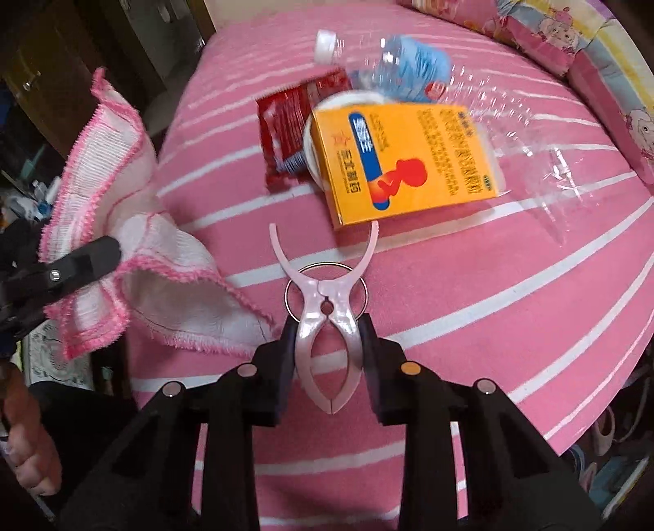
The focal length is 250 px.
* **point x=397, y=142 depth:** 12.4 cm
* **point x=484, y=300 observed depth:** 13.6 cm
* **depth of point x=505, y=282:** 13.8 cm
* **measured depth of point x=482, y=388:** 6.1 cm
